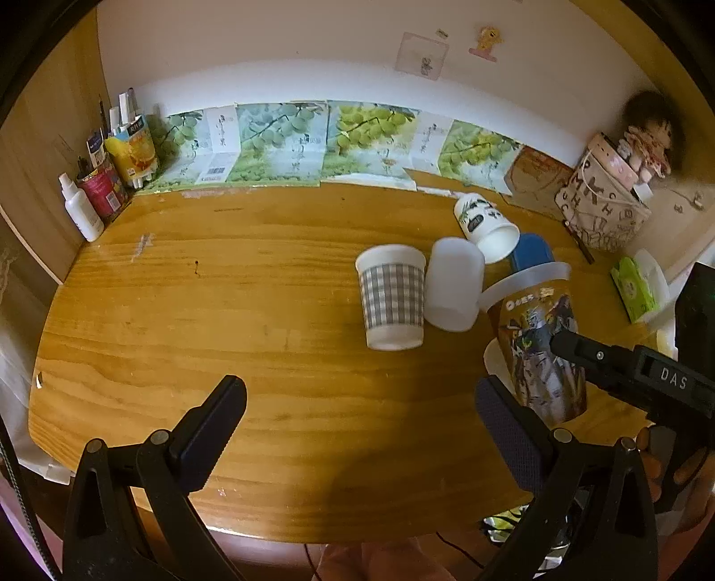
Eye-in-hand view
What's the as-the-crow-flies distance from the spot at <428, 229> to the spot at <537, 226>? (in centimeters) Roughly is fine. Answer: 25 centimeters
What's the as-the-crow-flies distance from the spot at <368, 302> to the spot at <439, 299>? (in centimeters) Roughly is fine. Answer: 7 centimeters
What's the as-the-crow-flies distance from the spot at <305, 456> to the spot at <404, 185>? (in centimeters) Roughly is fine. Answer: 39 centimeters
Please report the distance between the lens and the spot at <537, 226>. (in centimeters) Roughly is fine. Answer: 43 centimeters
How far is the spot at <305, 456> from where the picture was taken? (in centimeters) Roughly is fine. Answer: 21 centimeters
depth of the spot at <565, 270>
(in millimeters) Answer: 170 millimeters
